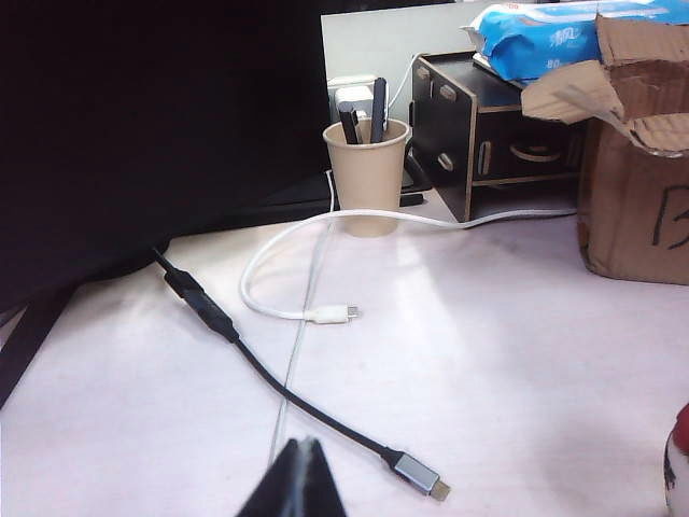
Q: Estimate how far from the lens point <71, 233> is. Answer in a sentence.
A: It's about 328 millimetres away.
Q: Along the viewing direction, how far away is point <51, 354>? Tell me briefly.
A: 350 millimetres, roughly.
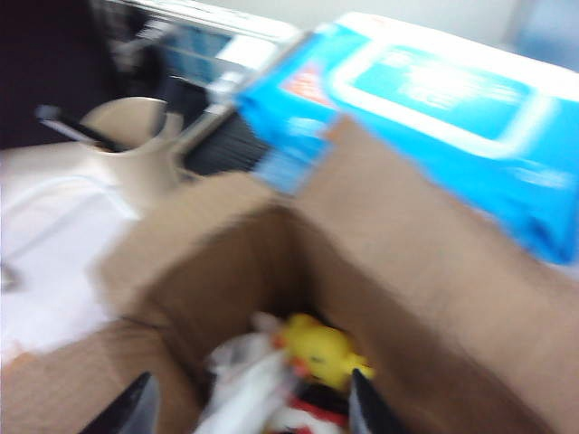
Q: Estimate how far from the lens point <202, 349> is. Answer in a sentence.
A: It's about 252 millimetres away.
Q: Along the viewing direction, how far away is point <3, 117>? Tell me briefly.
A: 375 millimetres, roughly.
